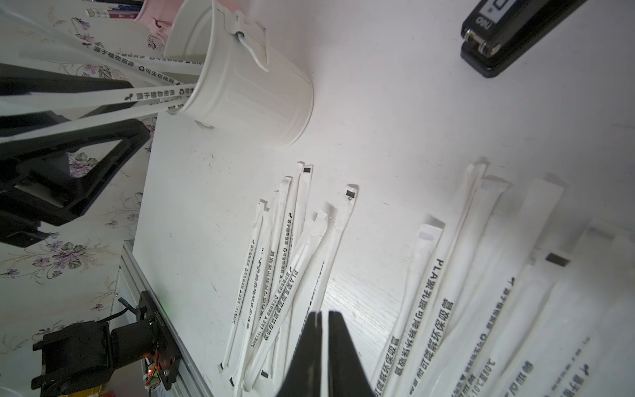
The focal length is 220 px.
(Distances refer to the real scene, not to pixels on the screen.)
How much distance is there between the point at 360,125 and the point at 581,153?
144mm

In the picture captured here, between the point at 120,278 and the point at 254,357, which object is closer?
the point at 254,357

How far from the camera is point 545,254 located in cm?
13.1

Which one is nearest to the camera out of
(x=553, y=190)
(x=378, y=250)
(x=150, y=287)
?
(x=553, y=190)

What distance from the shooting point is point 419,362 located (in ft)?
0.55

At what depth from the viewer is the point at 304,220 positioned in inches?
9.58

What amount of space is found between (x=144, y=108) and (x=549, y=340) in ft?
0.97

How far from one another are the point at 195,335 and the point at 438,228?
40.1 cm

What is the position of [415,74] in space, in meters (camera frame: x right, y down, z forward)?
(0.079, -0.094, 0.184)

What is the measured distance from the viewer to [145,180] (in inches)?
24.43

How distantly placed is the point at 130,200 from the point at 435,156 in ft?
2.46

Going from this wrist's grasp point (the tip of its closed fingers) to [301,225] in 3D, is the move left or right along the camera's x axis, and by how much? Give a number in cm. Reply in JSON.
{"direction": "left", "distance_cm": 2.1}

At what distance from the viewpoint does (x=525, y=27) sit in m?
0.14

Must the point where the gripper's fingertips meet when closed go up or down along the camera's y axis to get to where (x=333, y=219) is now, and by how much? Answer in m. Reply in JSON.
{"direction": "up", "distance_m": 0.030}

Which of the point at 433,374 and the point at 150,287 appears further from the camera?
the point at 150,287

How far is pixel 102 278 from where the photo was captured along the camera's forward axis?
612 mm

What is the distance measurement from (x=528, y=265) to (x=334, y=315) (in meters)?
0.13

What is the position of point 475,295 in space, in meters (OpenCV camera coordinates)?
(0.104, 0.062, 0.149)

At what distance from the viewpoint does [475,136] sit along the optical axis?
0.16 m

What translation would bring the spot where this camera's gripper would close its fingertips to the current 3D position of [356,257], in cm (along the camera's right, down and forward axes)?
(3.3, 0.2, 10.9)

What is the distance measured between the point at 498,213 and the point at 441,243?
0.04 m

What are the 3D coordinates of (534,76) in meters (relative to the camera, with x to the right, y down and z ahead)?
(0.136, -0.071, 0.141)

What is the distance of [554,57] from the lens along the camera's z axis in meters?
0.14

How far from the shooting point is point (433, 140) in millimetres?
173

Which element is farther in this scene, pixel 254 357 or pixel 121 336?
pixel 121 336

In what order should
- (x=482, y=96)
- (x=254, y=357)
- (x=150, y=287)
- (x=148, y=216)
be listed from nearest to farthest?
(x=482, y=96)
(x=254, y=357)
(x=150, y=287)
(x=148, y=216)

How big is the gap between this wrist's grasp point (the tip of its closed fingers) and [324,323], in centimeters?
14.2
